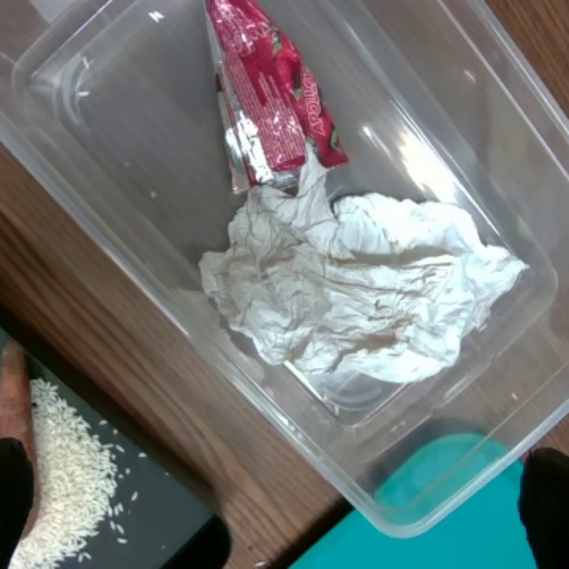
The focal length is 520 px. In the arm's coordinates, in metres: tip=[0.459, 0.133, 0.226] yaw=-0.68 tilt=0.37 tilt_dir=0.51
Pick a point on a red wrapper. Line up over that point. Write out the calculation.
Red wrapper: pixel (274, 113)
Where the gripper would land: (227, 309)
Gap right in the picture ≈ 0.025 m
Gap up in the picture ≈ 0.105 m
Picture right, in the arm's axes = (cos(yaw), sin(yaw)) = (cos(-0.68), sin(-0.68)) = (0.778, -0.629)
Picture up, in the arm's axes = (-sin(yaw), cos(yaw)) = (0.629, 0.778)
Move = gap right × picture right + gap up × picture up = 0.025 × (0.778, -0.629) + 0.105 × (0.629, 0.778) = (0.085, 0.066) m
New position = tip + move = (0.459, 0.133) + (0.085, 0.066) = (0.544, 0.199) m
Distance to move = √(0.085² + 0.066²) = 0.108 m
Already lined up (within 0.02 m)? 0.108 ≥ 0.02, so no
